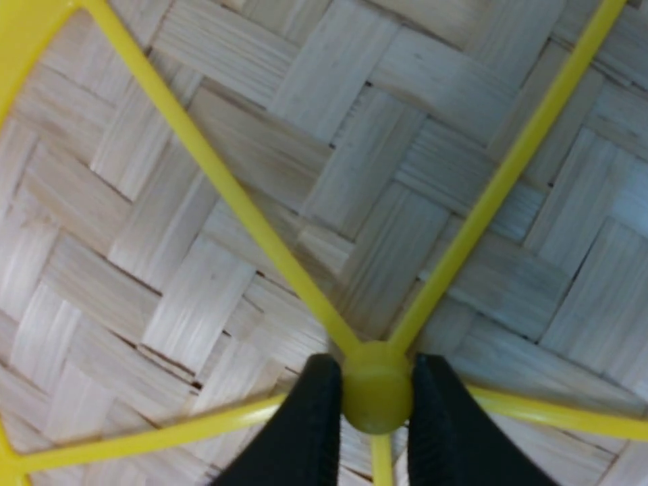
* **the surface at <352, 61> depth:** 12 centimeters
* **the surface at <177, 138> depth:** 13 centimeters
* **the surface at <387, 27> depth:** 12 centimeters
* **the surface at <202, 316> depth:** 13 centimeters
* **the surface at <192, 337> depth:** 13 centimeters
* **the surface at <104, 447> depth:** 14 centimeters
